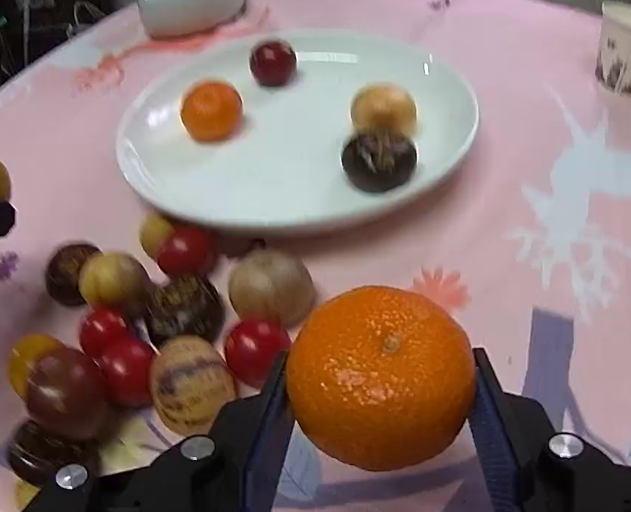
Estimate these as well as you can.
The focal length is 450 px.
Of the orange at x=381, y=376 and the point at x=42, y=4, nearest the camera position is the orange at x=381, y=376.
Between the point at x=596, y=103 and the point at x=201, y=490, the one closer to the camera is the point at x=201, y=490.
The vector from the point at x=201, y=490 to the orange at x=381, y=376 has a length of 4.5 cm.
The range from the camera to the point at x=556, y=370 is 18.8 cm.
